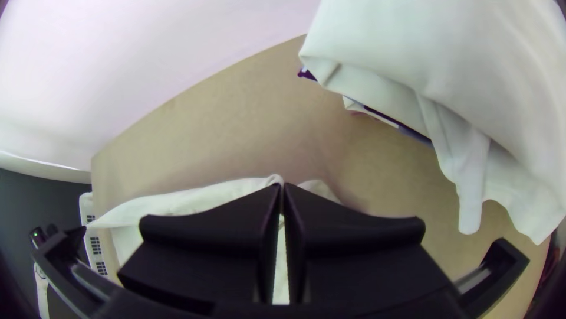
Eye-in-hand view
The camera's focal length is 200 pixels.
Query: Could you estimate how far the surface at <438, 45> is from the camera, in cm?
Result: 7.1 centimetres
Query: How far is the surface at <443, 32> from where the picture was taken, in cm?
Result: 6.6 centimetres
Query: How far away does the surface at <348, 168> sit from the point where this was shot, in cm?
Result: 20.4 centimetres
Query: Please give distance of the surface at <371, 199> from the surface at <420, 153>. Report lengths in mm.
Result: 72 millimetres
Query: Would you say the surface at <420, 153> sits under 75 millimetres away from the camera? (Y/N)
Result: N
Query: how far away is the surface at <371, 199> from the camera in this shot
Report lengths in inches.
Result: 7.5 inches
